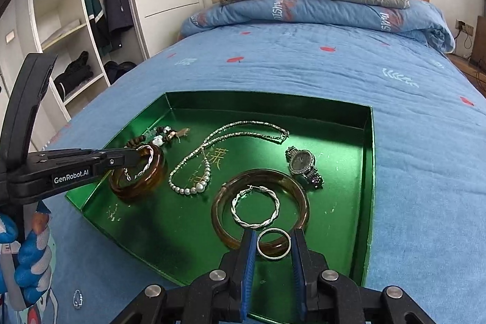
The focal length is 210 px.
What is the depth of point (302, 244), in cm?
10.0
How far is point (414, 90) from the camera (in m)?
0.33
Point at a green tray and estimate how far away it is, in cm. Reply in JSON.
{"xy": [165, 229], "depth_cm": 16.4}
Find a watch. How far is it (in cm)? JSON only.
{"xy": [300, 159], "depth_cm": 18.1}
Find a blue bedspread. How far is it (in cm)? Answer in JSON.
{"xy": [427, 231], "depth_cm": 14.3}
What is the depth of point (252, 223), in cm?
16.1
